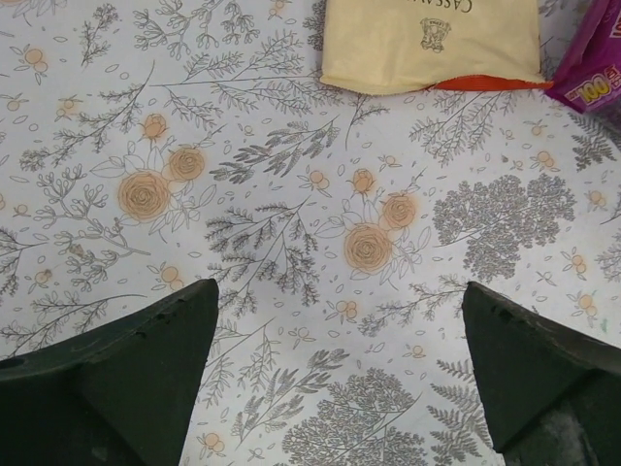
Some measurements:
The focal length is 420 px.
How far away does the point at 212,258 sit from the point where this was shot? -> 13.2 in
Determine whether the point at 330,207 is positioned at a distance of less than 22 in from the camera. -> yes
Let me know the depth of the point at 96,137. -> 13.4 in
